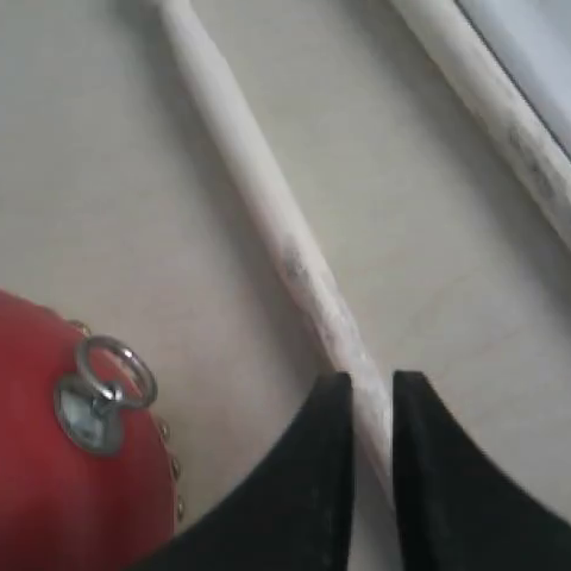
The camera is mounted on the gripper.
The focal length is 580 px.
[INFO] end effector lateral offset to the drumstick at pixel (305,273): 1.9 cm to the left
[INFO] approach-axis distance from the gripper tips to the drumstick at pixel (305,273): 5.5 cm
